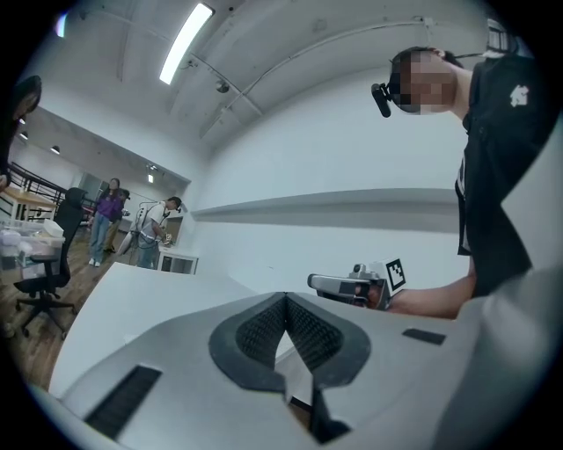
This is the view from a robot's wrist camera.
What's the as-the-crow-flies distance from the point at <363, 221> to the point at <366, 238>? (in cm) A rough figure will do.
10cm.
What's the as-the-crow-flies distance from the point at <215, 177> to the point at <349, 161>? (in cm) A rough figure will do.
204cm.
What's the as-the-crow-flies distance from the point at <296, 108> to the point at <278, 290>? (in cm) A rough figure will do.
186cm.
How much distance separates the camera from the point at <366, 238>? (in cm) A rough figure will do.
68cm.
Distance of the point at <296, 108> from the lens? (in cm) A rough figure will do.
125cm.
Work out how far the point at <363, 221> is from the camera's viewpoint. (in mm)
713mm.
